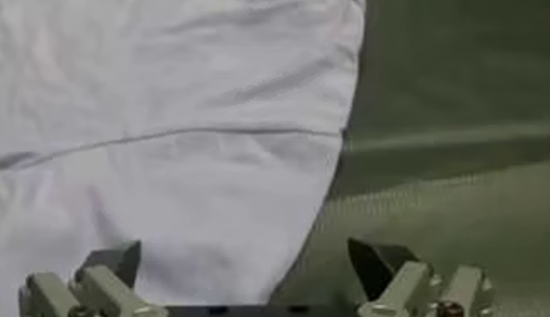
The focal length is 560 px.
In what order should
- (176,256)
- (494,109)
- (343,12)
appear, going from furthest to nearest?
(343,12)
(494,109)
(176,256)

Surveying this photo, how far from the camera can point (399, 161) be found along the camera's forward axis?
0.289 meters

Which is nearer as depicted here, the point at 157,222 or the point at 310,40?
the point at 157,222

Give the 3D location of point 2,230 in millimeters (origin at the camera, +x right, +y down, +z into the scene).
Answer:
(-138, 37, 275)

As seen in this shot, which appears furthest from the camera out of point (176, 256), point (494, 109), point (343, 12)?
point (343, 12)

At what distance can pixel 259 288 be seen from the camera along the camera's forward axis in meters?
0.252

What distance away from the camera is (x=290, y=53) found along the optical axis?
338mm

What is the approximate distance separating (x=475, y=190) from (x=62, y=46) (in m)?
0.267

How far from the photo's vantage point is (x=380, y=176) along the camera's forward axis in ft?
0.933

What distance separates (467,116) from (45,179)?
0.226 meters

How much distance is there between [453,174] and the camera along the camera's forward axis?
0.282 m

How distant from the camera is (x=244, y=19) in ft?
1.184

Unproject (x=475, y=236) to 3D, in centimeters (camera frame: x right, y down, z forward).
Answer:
(8.9, 3.4, 26.3)

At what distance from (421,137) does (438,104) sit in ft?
0.079

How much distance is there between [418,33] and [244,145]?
0.131 m

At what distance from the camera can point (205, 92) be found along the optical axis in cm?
32.4

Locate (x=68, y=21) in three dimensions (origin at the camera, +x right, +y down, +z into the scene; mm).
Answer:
(-145, -96, 377)

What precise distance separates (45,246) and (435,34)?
24.9 centimetres

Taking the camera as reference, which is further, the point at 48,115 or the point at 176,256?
the point at 48,115

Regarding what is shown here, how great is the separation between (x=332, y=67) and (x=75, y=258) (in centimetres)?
17.6

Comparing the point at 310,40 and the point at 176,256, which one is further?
the point at 310,40

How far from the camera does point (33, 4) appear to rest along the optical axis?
39.1 centimetres

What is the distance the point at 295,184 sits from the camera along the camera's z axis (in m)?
0.283
